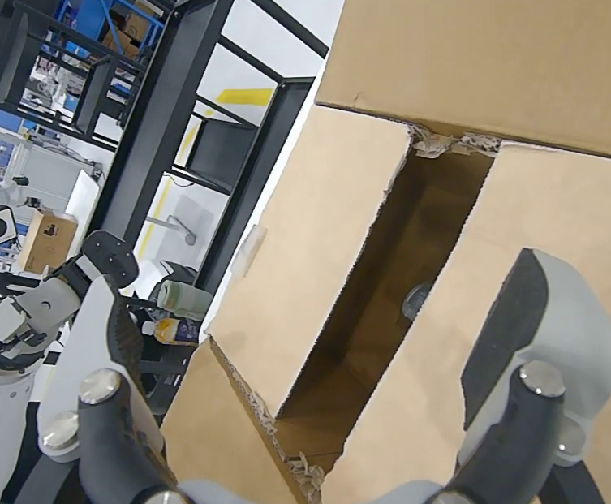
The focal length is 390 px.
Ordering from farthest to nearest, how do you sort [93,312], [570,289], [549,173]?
[549,173]
[93,312]
[570,289]

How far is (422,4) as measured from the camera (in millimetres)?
236

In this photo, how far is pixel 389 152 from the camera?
250mm

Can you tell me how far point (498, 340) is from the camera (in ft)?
0.275

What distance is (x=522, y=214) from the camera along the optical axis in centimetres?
17.3

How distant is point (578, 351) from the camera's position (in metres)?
0.073

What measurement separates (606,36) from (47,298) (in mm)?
446

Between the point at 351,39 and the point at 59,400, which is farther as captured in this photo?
the point at 351,39

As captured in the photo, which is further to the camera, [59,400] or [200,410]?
[200,410]

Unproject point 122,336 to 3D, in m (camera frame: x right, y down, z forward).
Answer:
(-0.045, 0.021, 0.098)

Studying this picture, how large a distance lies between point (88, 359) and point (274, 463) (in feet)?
0.658

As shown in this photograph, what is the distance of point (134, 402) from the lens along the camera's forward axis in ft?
0.268

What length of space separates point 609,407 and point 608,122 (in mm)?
111

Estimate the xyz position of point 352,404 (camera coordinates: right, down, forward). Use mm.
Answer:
(39, 136, 345)

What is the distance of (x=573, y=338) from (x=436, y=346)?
0.126 metres

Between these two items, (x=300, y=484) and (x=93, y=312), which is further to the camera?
(x=300, y=484)

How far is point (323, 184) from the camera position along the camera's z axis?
29.2 centimetres

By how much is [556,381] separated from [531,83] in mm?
160

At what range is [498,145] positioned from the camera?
7.61 inches

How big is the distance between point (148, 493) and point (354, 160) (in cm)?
23.8

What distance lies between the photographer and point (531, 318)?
7.9cm

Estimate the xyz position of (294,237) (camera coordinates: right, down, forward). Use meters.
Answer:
(-0.011, -0.008, 0.309)

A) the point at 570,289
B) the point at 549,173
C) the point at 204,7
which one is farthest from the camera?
the point at 204,7
